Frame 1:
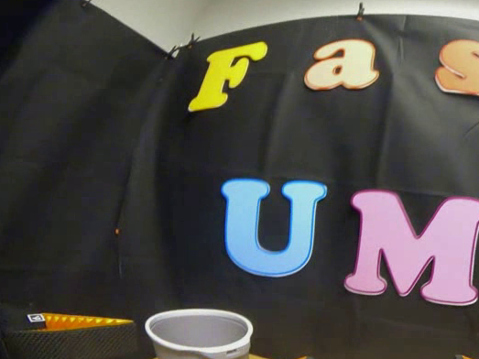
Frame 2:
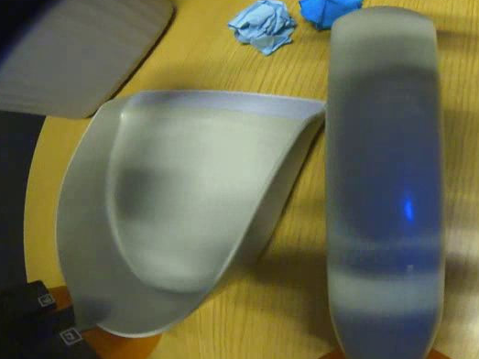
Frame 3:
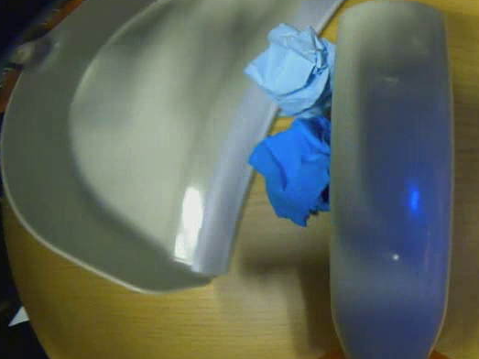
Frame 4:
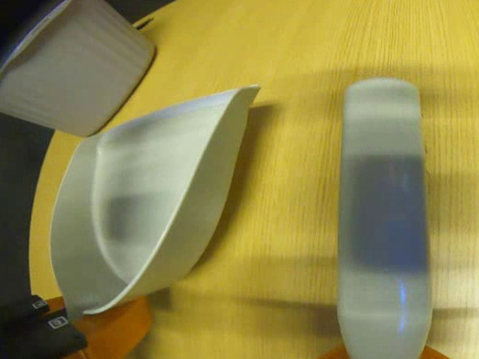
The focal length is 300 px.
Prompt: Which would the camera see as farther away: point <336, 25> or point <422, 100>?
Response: point <336, 25>

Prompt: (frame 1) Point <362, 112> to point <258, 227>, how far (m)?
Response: 0.527

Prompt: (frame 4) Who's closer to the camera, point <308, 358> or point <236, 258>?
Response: point <308, 358>

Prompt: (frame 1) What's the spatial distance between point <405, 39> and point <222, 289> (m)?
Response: 1.191

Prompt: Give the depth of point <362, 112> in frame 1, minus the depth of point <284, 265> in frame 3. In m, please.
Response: 0.679

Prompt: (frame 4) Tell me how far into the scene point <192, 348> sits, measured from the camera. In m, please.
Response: 0.200

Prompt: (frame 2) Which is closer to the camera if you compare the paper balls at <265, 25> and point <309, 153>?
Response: point <309, 153>

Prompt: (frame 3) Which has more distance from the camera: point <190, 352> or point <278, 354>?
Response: point <190, 352>

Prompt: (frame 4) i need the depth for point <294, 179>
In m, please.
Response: 0.191

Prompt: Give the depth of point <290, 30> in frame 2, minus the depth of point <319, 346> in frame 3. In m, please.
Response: 0.044

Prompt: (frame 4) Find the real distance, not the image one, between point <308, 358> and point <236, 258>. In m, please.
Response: 0.090

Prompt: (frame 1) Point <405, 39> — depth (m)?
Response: 0.813

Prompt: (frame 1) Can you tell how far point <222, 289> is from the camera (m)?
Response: 0.999

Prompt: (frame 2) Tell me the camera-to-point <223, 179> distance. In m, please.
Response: 0.184

